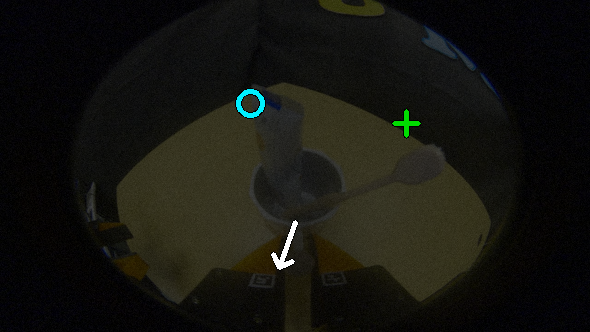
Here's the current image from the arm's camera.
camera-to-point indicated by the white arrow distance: 9.0 cm.
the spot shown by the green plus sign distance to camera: 35.4 cm.
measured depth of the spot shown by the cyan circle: 43.3 cm.
